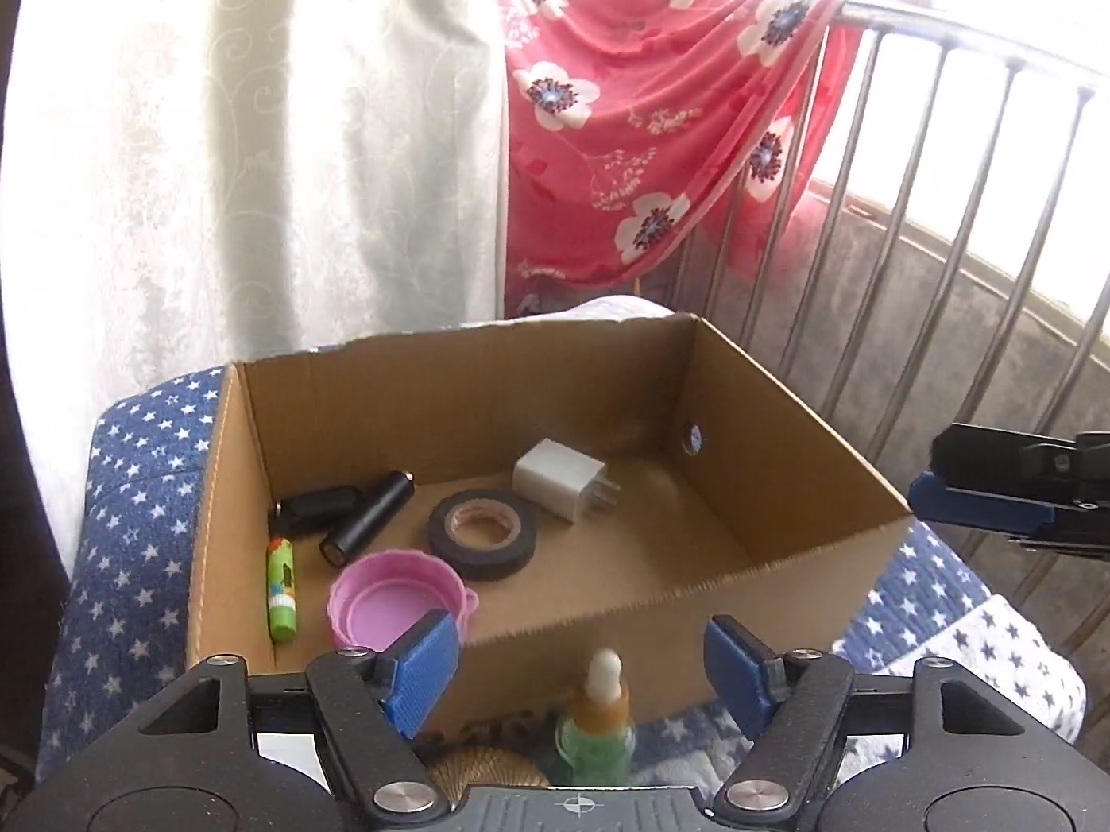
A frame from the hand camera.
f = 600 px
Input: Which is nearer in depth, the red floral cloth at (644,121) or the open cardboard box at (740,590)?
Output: Closer: the open cardboard box
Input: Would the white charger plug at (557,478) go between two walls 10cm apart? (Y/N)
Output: Y.
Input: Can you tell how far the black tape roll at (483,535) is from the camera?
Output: I'd estimate 34.7cm.
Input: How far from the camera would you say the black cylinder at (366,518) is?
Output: Estimated at 32.4cm.
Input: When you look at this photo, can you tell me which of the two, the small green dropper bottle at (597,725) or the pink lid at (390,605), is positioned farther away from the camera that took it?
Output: I think the pink lid.
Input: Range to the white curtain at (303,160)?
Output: It's 71.3cm away.
